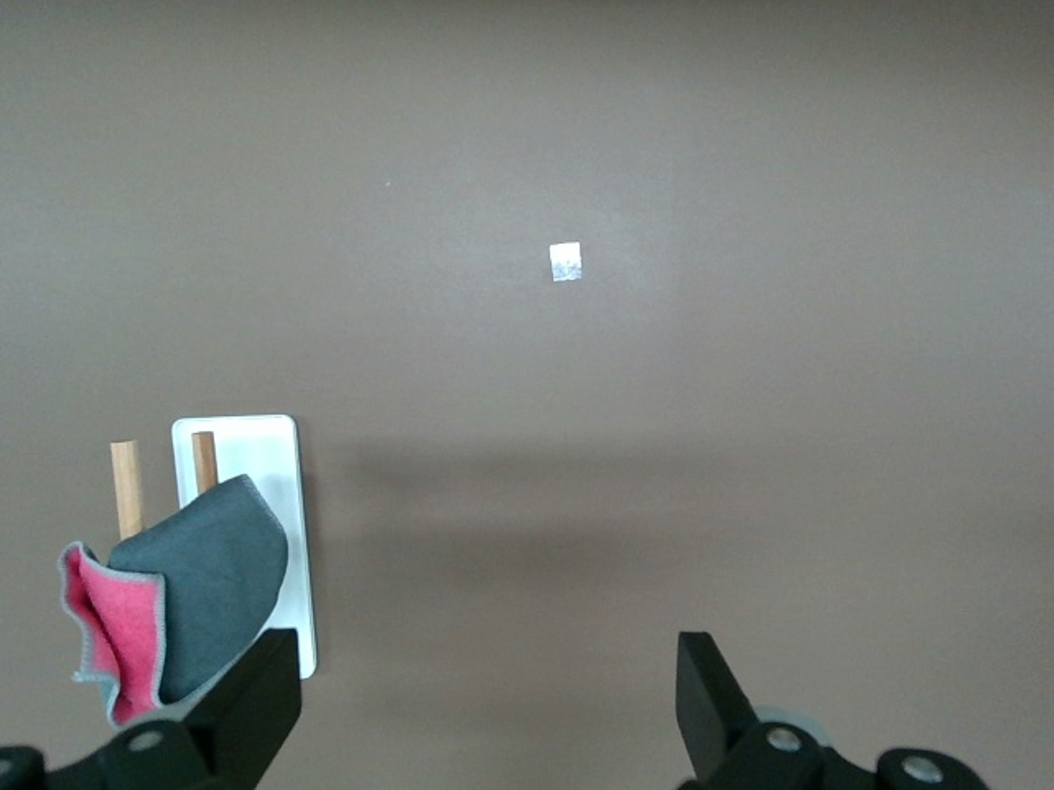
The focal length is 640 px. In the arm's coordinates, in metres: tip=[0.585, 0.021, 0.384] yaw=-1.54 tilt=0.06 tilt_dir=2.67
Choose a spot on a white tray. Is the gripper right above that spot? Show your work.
White tray: at (257, 445)
Spot straight below the gripper: (532, 412)
Error right in the picture ≈ -0.238 m
Error up in the picture ≈ -0.024 m
Picture right, in the arm's axes = (cos(yaw), sin(yaw)) = (cos(-1.54), sin(-1.54)) = (0.031, -1.000)
Picture up, in the arm's axes = (-sin(yaw), cos(yaw)) = (1.000, 0.031)
Move = error right · picture right + error up · picture up = -0.238 · (0.031, -1.000) + (-0.024) · (1.000, 0.031) = (-0.031, 0.237) m
Goal = tip + move = (0.585, 0.021) + (-0.031, 0.237) = (0.554, 0.258) m
Length of the move = √((-0.031)² + 0.237²) = 0.239 m
Lined up (within 0.02 m)? 0.239 ≥ 0.02, so no
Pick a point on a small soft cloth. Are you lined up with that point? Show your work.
Small soft cloth: at (185, 596)
Spot straight below the gripper: (532, 412)
Error right in the picture ≈ -0.240 m
Error up in the picture ≈ -0.106 m
Picture right, in the arm's axes = (cos(yaw), sin(yaw)) = (cos(-1.54), sin(-1.54)) = (0.031, -1.000)
Picture up, in the arm's axes = (-sin(yaw), cos(yaw)) = (1.000, 0.031)
Move = error right · picture right + error up · picture up = -0.240 · (0.031, -1.000) + (-0.106) · (1.000, 0.031) = (-0.113, 0.237) m
Goal = tip + move = (0.585, 0.021) + (-0.113, 0.237) = (0.472, 0.258) m
Length of the move = √((-0.113)² + 0.237²) = 0.263 m
Lined up (within 0.02 m)? 0.263 ≥ 0.02, so no
